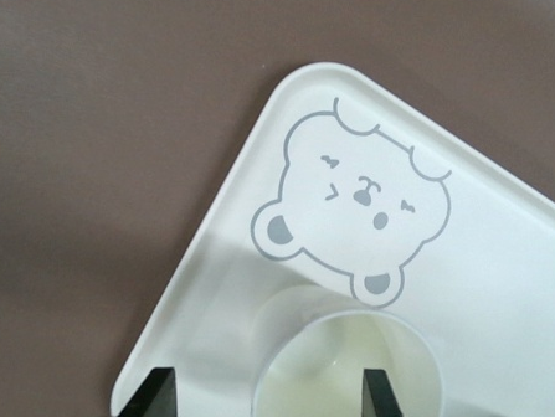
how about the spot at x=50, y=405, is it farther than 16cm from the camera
Yes

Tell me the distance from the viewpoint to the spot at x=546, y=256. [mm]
279mm

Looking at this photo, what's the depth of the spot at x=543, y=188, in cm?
27.8cm

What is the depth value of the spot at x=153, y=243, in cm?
24.3cm

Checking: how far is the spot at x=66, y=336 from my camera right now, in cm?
23.9cm

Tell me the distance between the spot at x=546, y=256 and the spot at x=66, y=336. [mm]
271mm

